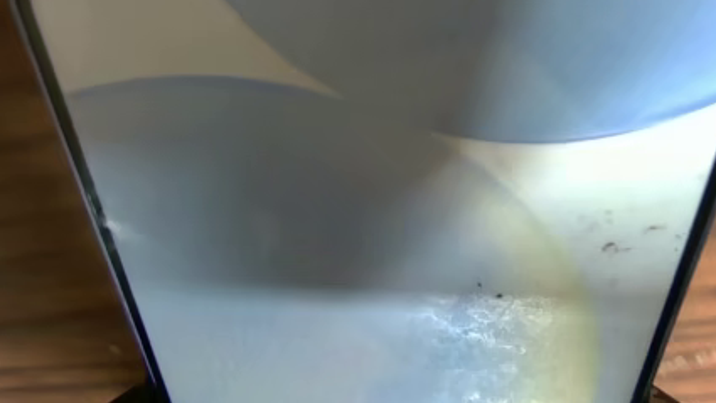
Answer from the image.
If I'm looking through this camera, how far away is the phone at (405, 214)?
About 6.4 cm.

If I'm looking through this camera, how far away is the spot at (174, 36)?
About 5.6 cm.

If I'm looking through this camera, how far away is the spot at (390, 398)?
About 7.9 cm.

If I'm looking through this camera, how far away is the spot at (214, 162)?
About 6.3 cm.

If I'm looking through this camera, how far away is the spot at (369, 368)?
About 7.6 cm.

